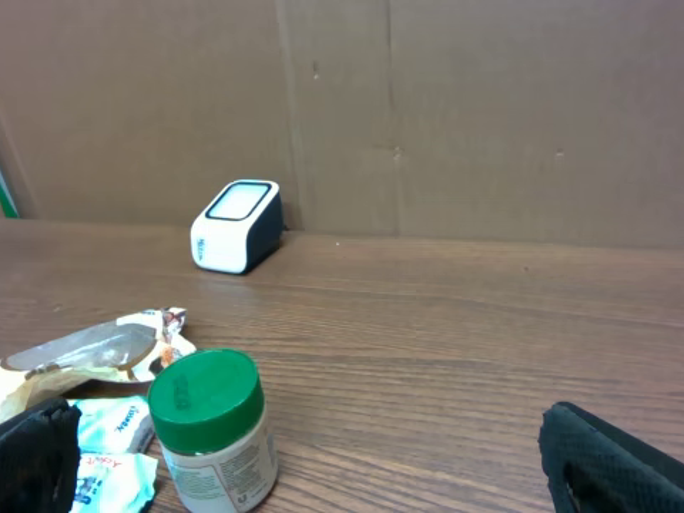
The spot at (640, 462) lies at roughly 7.0 cm from the camera.
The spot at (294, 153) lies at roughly 65.9 cm from the camera.
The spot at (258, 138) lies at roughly 67.0 cm from the camera.
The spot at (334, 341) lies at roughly 44.1 cm from the camera.
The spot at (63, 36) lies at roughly 72.1 cm from the camera.
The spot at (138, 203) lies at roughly 81.9 cm from the camera.
